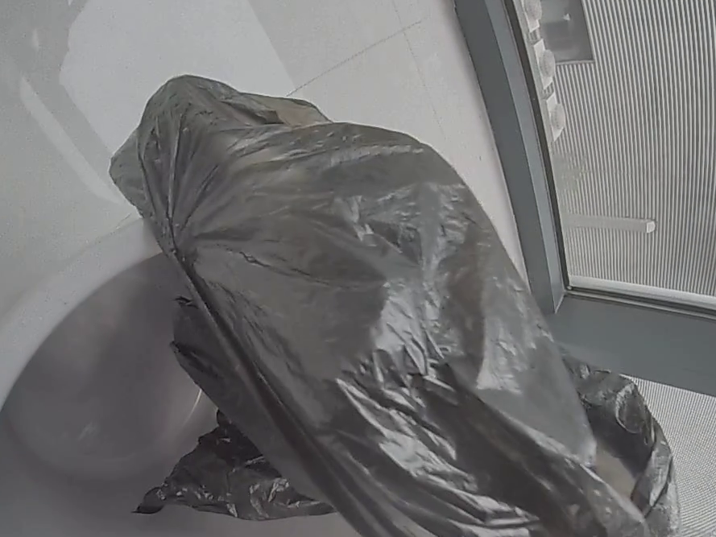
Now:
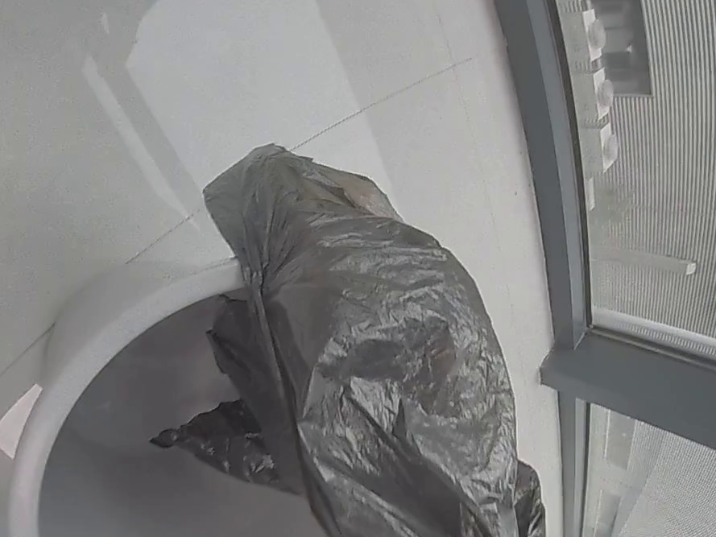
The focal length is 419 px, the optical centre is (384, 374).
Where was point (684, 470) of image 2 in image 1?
[669, 423]
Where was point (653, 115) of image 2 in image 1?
[598, 79]
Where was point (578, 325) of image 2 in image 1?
[556, 288]
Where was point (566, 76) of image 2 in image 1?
[508, 47]
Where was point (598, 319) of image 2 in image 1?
[574, 280]
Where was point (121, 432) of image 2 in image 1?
[102, 469]
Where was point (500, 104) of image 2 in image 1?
[446, 82]
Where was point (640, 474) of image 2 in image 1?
hidden
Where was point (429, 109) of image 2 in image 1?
[377, 94]
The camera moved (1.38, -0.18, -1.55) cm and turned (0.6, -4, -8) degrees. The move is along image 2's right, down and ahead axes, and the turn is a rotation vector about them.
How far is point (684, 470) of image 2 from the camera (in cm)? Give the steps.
Match in image 1: (669, 423)
Lens distortion: too large to triangulate
Estimated depth ≈ 100.8 cm
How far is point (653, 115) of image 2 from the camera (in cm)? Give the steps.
Match in image 1: (598, 79)
Lens distortion: too large to triangulate
Estimated depth ≈ 51.1 cm
